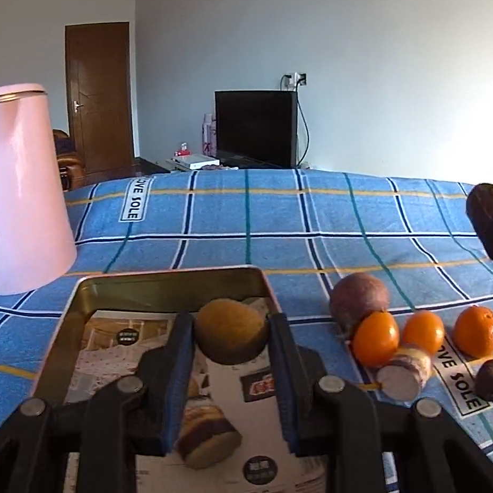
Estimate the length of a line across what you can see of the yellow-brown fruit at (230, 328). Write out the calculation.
True span ≈ 2.4 cm
Endpoints: (220, 364), (239, 302)
Span in the image = √((239 − 220)² + (364 − 302)²) = 65 px
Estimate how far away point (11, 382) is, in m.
0.18
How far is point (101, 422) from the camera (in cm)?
6.2
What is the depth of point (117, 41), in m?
3.54
